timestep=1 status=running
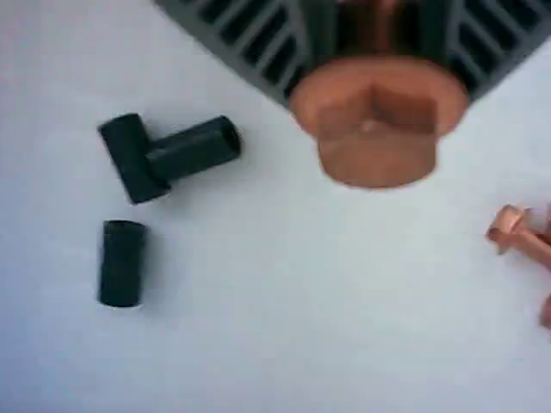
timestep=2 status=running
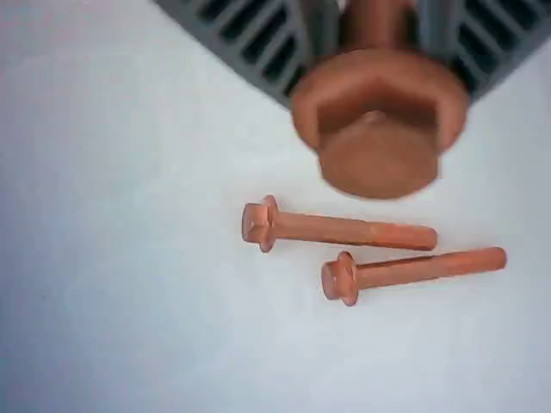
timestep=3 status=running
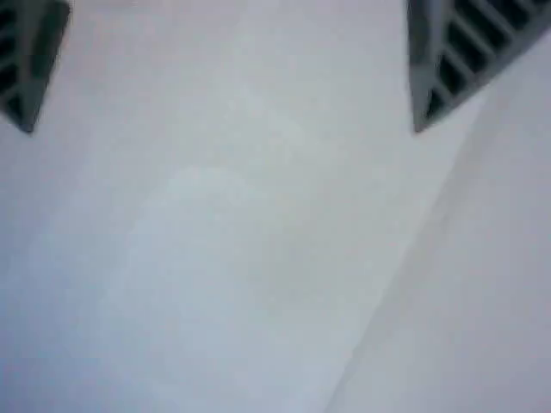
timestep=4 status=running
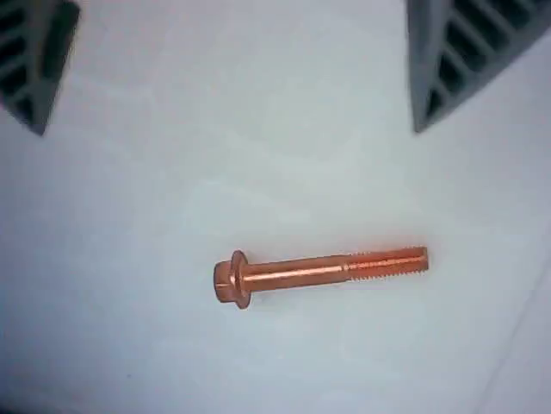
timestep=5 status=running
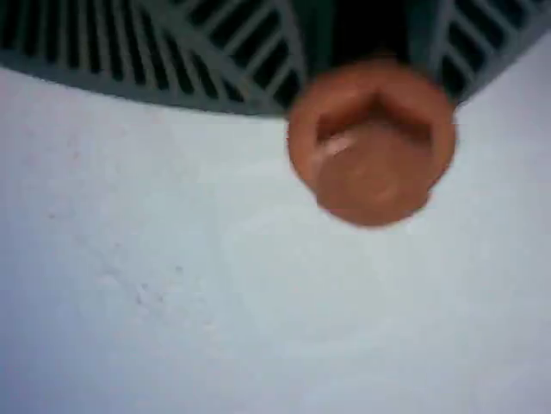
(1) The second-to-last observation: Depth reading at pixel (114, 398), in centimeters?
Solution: Close to 21.2 cm.
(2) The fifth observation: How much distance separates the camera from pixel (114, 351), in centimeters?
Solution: Pixel (114, 351) sits about 18.3 cm away.
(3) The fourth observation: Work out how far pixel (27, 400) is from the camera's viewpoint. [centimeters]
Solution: Somewhere near 20.3 cm.
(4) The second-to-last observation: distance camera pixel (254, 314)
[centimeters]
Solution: About 23.7 cm from the camera.
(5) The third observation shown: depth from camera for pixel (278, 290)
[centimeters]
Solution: Maybe 19.1 cm.
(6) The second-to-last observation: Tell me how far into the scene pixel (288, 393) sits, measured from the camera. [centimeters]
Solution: 22.7 cm.
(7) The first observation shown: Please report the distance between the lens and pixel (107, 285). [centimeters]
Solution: 28.0 cm.
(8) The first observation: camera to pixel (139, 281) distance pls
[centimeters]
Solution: I'd say 29.1 cm.
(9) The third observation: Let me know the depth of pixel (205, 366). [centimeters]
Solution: 18.8 cm.
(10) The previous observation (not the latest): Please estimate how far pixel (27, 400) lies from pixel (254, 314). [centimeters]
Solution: It's about 12.7 cm.
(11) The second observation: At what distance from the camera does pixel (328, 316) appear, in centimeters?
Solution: Close to 27.7 cm.
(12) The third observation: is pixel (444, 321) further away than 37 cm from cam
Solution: No
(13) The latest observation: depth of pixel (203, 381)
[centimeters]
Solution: The camera is 19.2 cm from pixel (203, 381).
